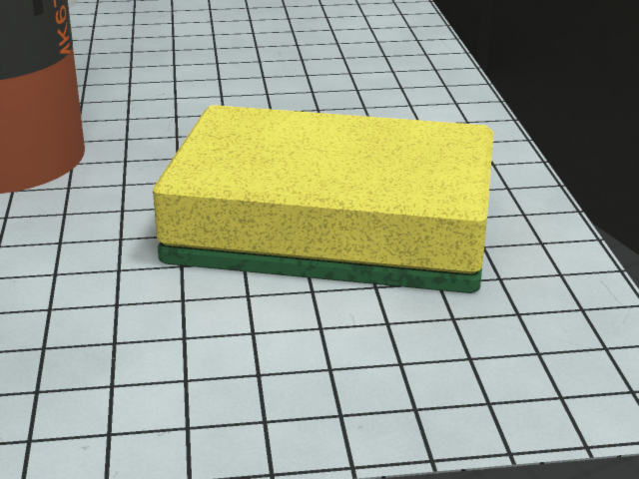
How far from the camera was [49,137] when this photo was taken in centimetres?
36.0

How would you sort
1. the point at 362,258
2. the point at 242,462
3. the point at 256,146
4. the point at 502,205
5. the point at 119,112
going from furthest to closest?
the point at 119,112 > the point at 502,205 > the point at 256,146 > the point at 362,258 > the point at 242,462

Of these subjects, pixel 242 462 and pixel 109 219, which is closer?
pixel 242 462

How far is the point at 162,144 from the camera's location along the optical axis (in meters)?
0.39

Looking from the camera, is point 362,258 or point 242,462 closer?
point 242,462

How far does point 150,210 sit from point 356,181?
0.08m

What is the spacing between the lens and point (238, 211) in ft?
1.00

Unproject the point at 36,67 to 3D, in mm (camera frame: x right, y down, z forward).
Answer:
(-92, -56, 346)

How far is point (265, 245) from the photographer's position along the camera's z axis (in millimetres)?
310

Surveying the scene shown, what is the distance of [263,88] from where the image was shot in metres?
0.44

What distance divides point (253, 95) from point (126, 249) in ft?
0.42

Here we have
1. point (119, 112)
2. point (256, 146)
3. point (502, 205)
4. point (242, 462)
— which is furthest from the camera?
point (119, 112)

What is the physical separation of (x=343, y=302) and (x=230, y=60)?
0.20m

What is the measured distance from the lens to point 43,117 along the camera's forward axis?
13.97 inches

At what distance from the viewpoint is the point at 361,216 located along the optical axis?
299mm

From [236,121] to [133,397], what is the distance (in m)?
0.11

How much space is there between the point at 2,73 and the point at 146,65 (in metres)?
0.13

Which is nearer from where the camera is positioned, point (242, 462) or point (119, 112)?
point (242, 462)

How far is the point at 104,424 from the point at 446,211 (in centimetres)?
10.9

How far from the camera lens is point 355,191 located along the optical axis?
30.4 cm

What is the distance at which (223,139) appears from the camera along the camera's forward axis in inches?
13.15

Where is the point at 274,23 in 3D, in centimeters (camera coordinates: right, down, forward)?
(-2.2, -10.3, 51.0)

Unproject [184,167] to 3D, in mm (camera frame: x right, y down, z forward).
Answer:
(-40, -22, 317)
